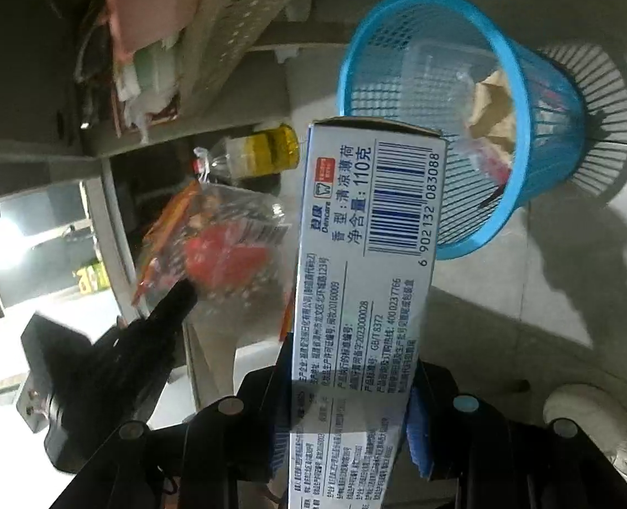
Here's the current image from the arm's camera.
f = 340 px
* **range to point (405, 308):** 0.083 m
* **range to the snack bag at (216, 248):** 0.248 m
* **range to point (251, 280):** 0.244 m
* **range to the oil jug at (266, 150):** 1.087 m
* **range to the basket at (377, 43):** 0.308 m
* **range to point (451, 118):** 0.403 m
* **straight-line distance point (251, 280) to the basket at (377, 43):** 0.275 m
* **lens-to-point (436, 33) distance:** 0.286 m
